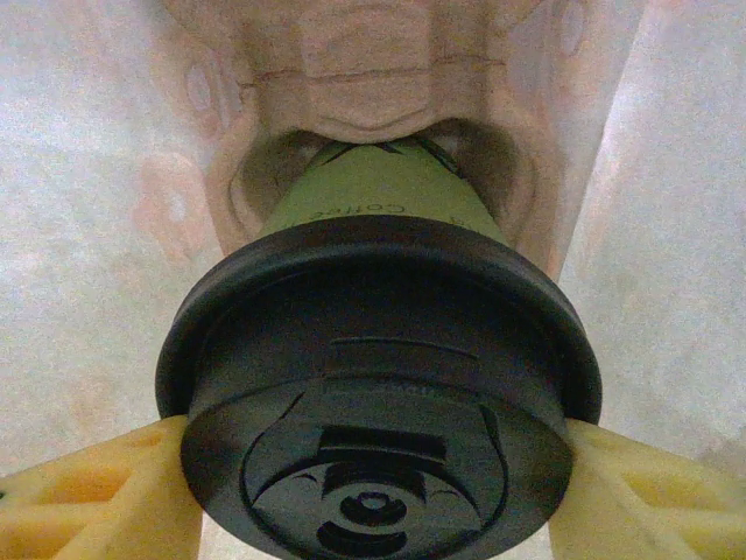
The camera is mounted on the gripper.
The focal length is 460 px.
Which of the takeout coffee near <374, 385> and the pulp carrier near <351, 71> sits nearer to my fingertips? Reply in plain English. Pretty sure it's the takeout coffee.
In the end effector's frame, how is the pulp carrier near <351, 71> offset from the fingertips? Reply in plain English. Move the gripper 0.007 m left, 0.067 m up and 0.063 m forward.
